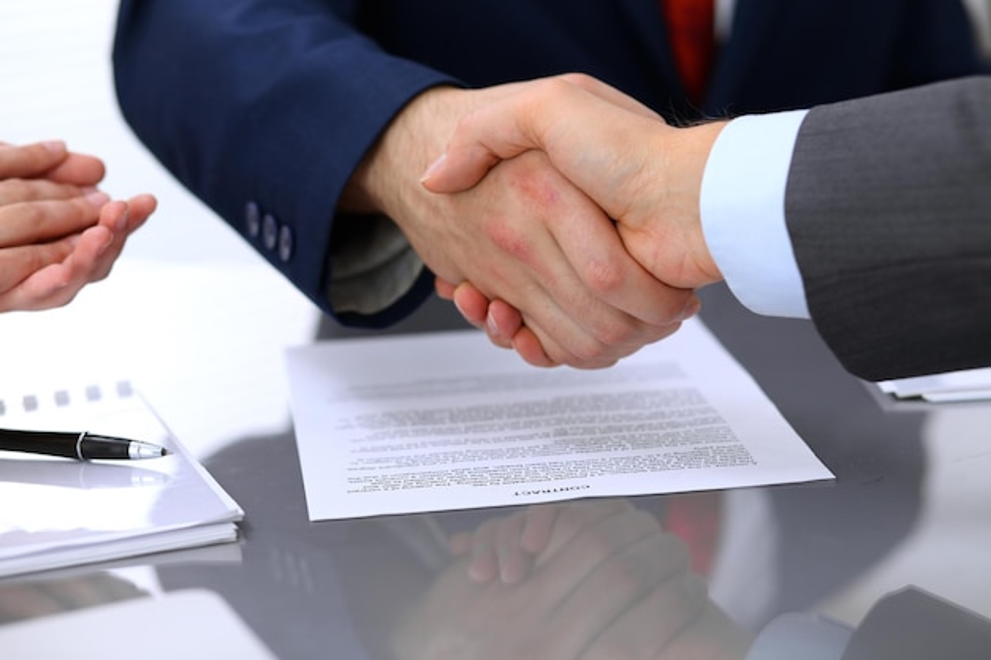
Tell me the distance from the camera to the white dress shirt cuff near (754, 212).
Around 86.7 cm
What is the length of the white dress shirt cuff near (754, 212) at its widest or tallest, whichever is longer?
Around 7.7 cm
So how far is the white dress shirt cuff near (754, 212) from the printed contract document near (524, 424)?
Around 13.7 cm
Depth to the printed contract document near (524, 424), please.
Around 93.1 cm
